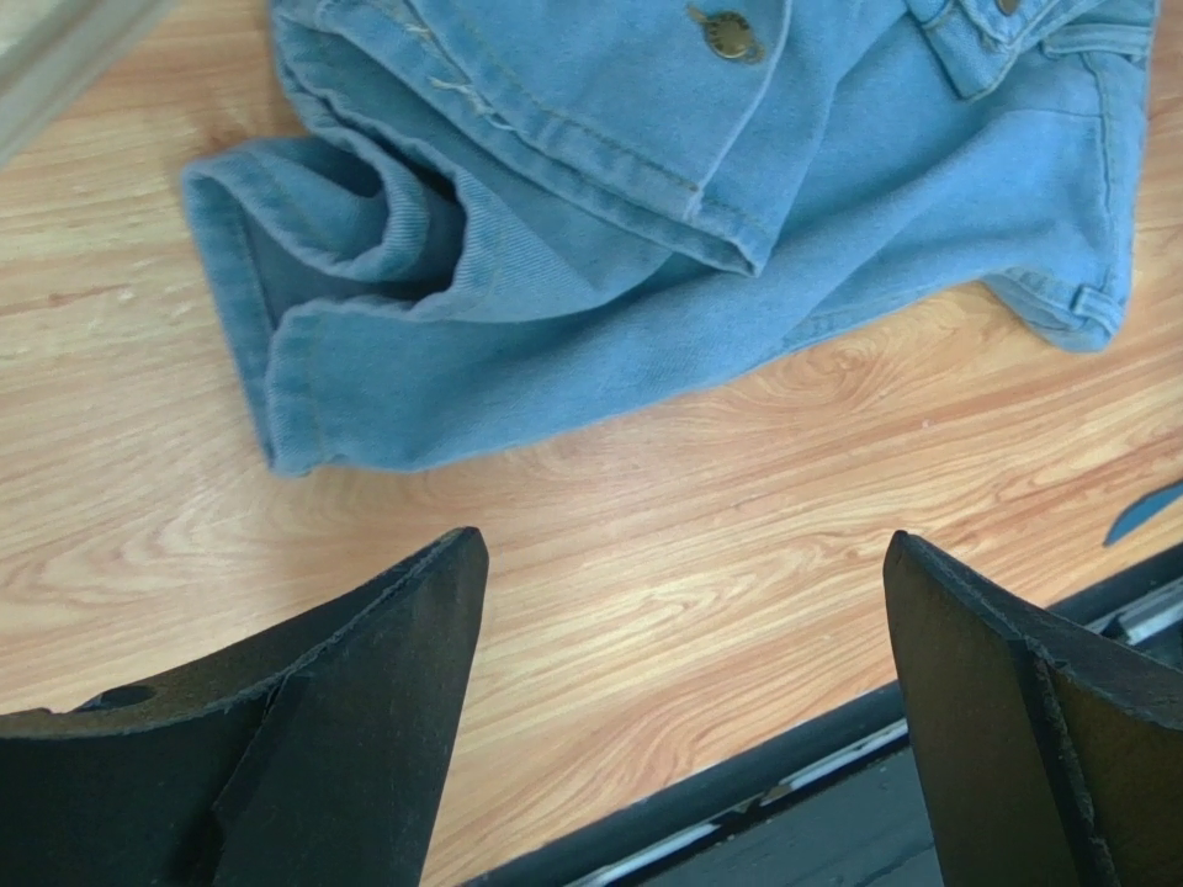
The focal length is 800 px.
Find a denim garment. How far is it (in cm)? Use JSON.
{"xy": [582, 213], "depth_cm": 28.2}
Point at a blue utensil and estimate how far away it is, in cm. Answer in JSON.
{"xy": [1167, 494], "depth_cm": 47.4}
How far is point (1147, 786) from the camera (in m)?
0.06
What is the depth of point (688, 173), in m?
0.27
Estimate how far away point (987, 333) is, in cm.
39.7
